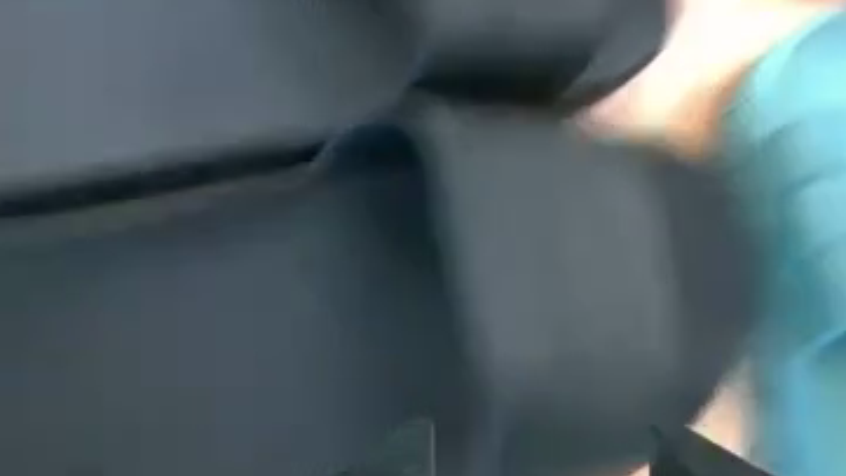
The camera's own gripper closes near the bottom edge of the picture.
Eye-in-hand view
How far apart are the jaw tips and the black slide at pixel (43, 52), in cm? No need to be exact. Leave out the unit. 15
